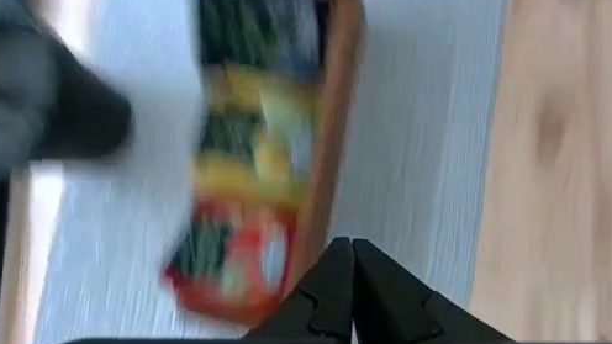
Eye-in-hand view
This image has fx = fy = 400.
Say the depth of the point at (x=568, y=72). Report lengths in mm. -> 250 millimetres
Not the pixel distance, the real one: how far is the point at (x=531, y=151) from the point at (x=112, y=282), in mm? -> 344 millimetres
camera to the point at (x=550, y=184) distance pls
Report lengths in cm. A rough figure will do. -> 25 centimetres
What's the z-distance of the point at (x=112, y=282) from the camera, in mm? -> 346 millimetres
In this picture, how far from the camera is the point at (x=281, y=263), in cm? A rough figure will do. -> 25 centimetres
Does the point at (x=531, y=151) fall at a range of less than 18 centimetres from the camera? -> No
